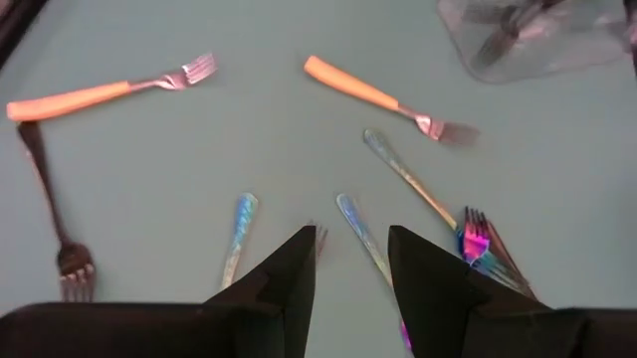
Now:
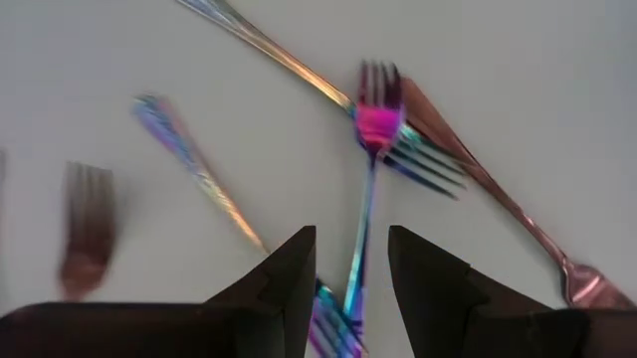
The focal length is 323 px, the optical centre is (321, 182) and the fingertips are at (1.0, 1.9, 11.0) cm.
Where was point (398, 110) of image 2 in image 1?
[485, 239]
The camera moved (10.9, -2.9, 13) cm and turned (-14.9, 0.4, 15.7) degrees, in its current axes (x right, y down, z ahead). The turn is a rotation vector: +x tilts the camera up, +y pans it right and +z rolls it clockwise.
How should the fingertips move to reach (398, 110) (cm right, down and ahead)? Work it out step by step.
Same point in image 1: (485, 239)
Lens distortion: small
Without the rotation = (485, 239) rotated by (14.9, -0.4, -15.7) degrees = (481, 109)
Disparity in x = 481 − 398 = 83 px
Pixels from centre = 481 − 321 = 160 px
Depth = (focal length × move right − pixels from centre × move ahead) / disparity = (323 × 10.9 − 160 × 13) / 83 = (3520.7 − 2080) / 83 = 1440.7 / 83 = 17.4 cm
Right of the camera = (x − centre x) × depth / focal length = (398 − 321) × 17.4 / 323 = 4.1 cm
Down from the camera = (y − centre y) × depth / focal length = (110 − 182) × 17.4 / 323 = -3.9 cm
Offset = (right, down, depth) − fingertips = (4.1, -3.9, 17.4) − (1.0, 1.9, 11.0) = (3.1, -5.8, 6.4) cm
Is that point where the fingertips would close? no
